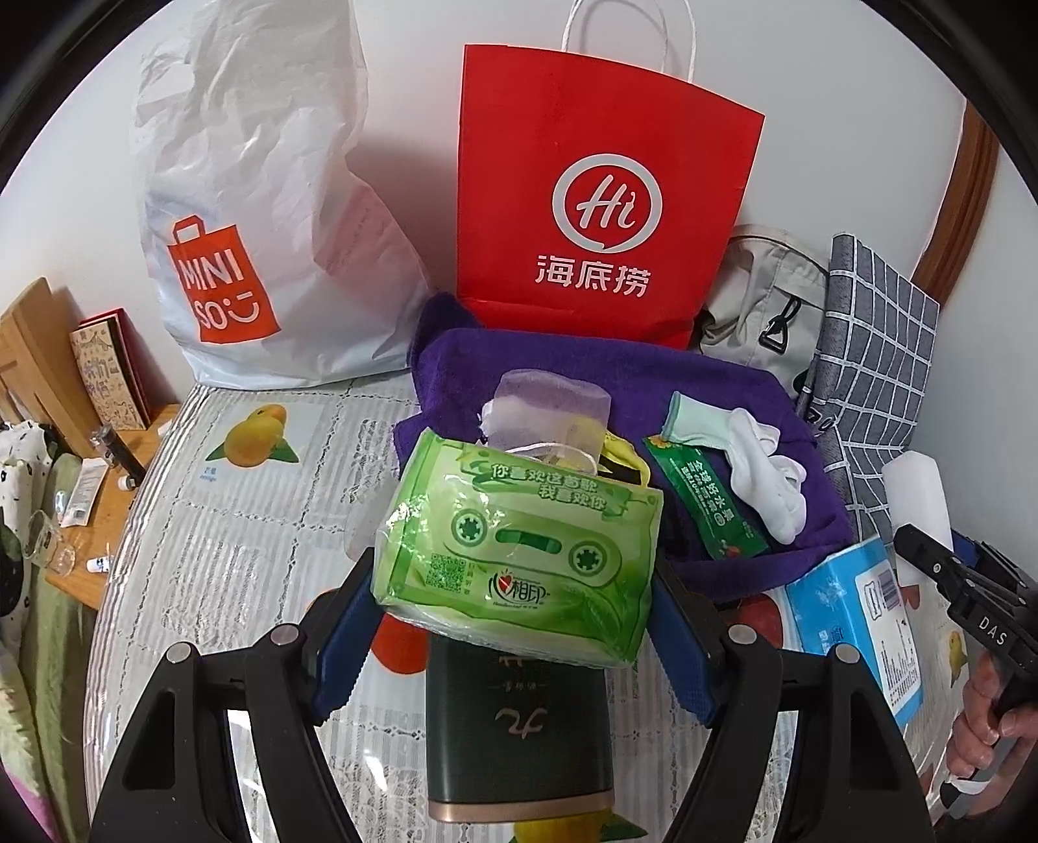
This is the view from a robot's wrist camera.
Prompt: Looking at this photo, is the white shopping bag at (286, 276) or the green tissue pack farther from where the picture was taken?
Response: the white shopping bag

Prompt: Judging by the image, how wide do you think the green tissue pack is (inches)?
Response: 2.0 in

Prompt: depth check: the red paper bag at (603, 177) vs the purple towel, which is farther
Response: the purple towel

